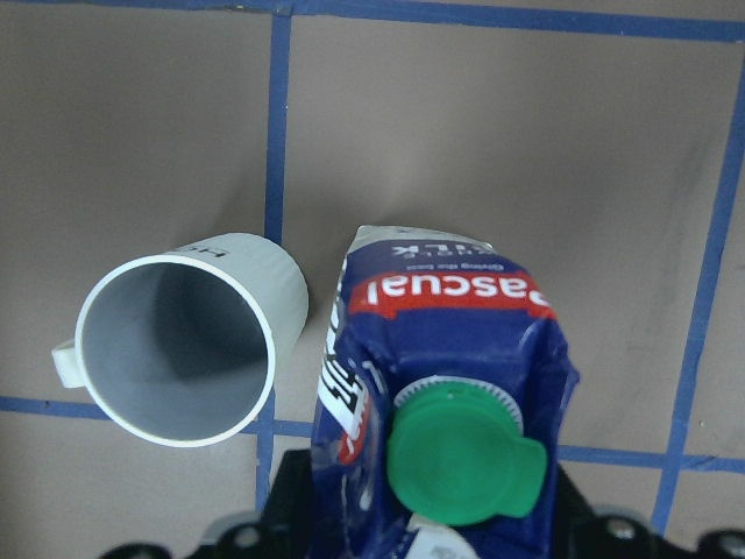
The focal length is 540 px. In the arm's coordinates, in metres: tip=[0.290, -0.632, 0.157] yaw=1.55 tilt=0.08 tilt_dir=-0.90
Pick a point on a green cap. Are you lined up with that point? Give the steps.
Green cap: pixel (466, 460)
Where the gripper would land: (415, 478)
Offset right in the image ≈ 0.011 m
Offset up in the image ≈ 0.026 m
Image right, in the arm's axes = (cos(yaw), sin(yaw)) = (cos(1.55), sin(1.55)) = (0.021, 1.000)
Image up, in the arm's axes = (-sin(yaw), cos(yaw)) = (-1.000, 0.021)
Move = offset right × image right + offset up × image up = 0.011 × (0.021, 1.000) + 0.026 × (-1.000, 0.021) = (-0.026, 0.012) m
Target = tip + move = (0.290, -0.632) + (-0.026, 0.012) = (0.264, -0.620) m
Distance to move = √((-0.026)² + 0.012²) = 0.029 m
Lined up (within 0.02 m)? 0.029 ≥ 0.02, so no
